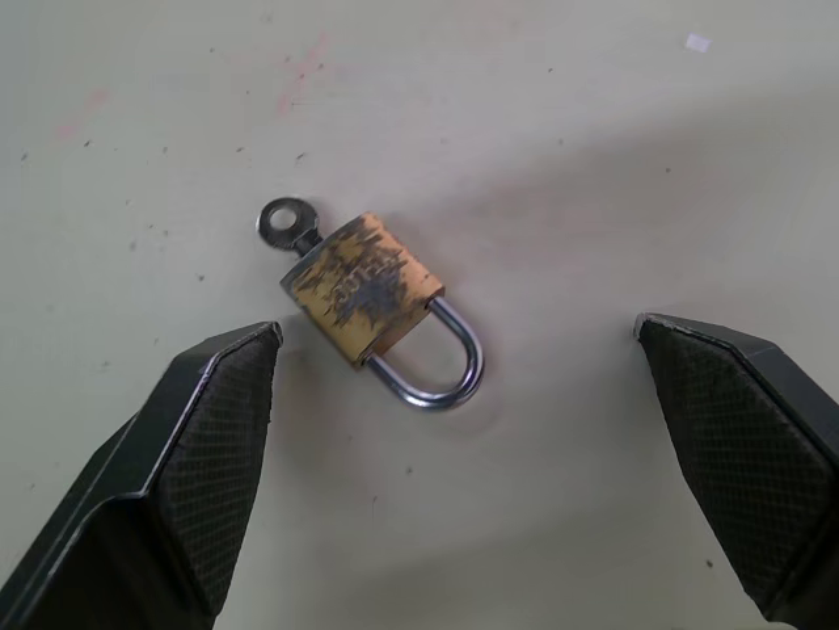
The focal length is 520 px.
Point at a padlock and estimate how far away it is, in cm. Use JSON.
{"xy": [362, 288], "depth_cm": 9.7}
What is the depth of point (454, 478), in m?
0.096
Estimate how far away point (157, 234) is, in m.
0.115
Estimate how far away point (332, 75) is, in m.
0.124
